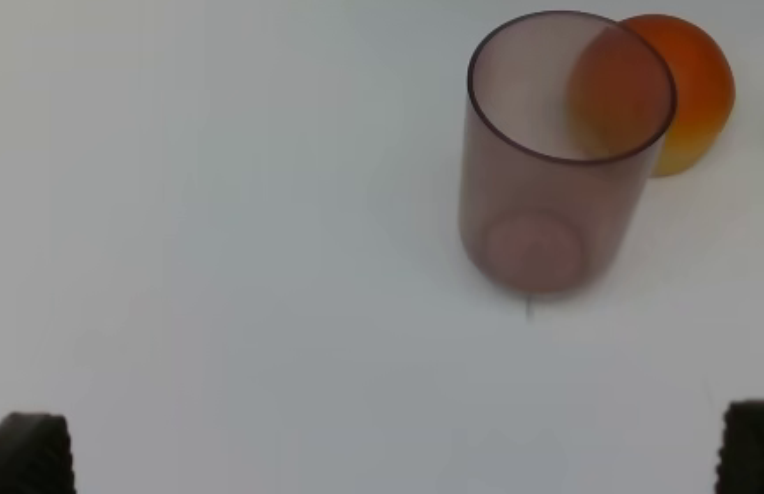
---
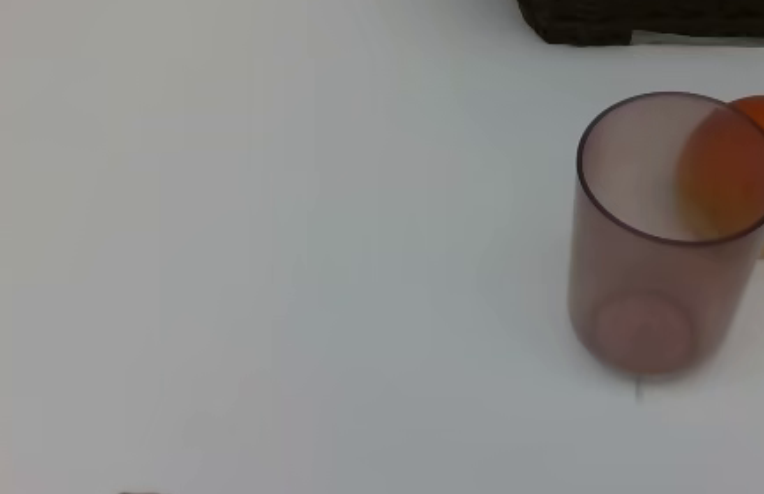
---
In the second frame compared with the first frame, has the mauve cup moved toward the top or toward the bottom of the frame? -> Toward the bottom
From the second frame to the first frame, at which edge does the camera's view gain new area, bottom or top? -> Bottom
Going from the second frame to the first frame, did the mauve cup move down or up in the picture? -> Up
